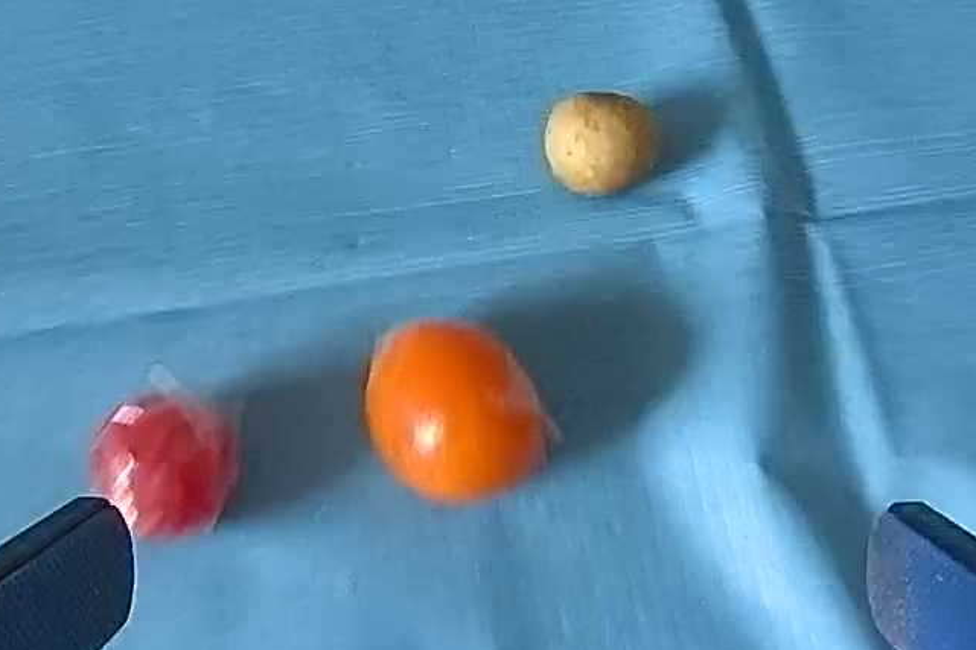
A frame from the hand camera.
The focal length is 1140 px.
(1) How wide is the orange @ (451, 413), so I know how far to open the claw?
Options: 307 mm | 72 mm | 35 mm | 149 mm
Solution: 35 mm
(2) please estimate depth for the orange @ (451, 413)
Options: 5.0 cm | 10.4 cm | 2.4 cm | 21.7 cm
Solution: 21.7 cm
